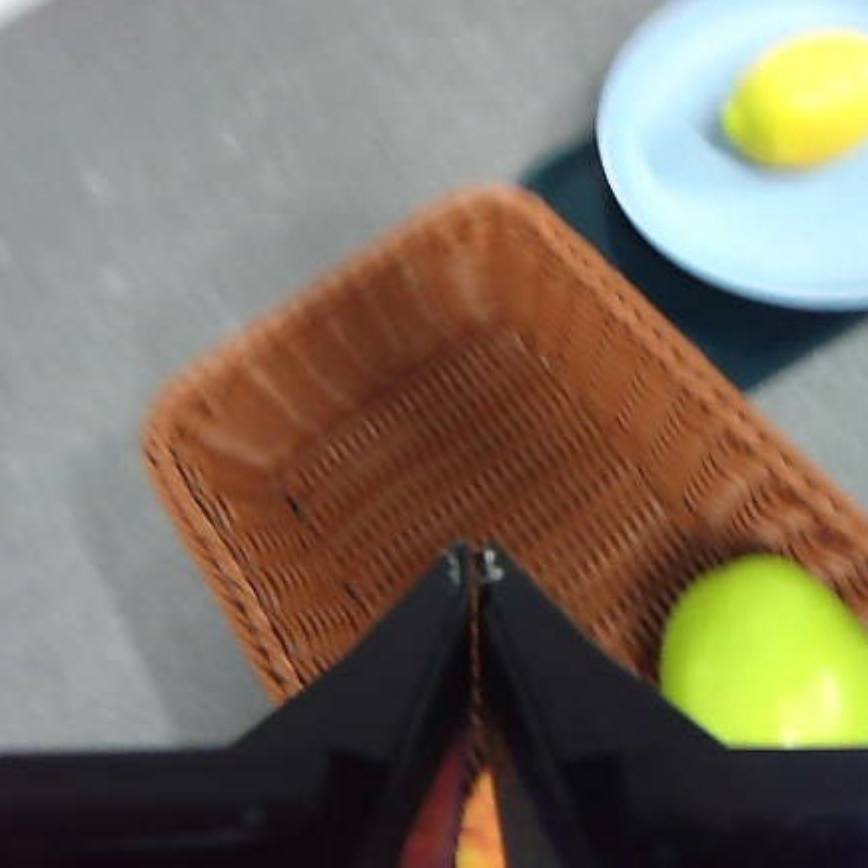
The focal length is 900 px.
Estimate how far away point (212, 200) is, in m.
0.504
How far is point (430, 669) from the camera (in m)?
0.093
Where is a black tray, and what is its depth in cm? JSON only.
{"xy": [749, 338], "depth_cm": 40.6}
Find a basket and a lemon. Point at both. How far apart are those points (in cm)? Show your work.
Basket: pixel (473, 384), depth ≈ 41.4 cm
Lemon: pixel (815, 94), depth ≈ 39.2 cm
Difference across the image ≈ 19.3 cm
Depth difference = 41.4 - 39.2 = 2.2 cm
Distance = √(difference across the image² + depth difference²) = √(19.3² + 2.2²) = 19.4 cm
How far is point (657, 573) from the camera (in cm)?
35.8
